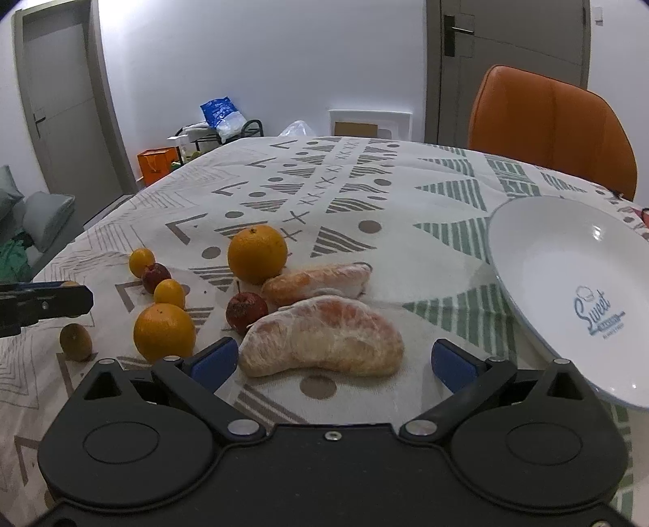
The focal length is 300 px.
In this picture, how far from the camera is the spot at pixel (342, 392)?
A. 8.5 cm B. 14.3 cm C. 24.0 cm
B. 14.3 cm
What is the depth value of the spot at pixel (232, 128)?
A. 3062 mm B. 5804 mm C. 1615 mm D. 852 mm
C. 1615 mm
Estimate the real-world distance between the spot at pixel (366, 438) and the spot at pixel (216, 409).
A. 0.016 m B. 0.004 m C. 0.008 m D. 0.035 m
D. 0.035 m
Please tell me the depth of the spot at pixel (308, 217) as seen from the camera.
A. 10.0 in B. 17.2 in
A. 10.0 in
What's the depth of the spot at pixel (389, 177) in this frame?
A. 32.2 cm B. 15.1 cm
A. 32.2 cm
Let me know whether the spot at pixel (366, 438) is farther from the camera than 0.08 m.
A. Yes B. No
B. No
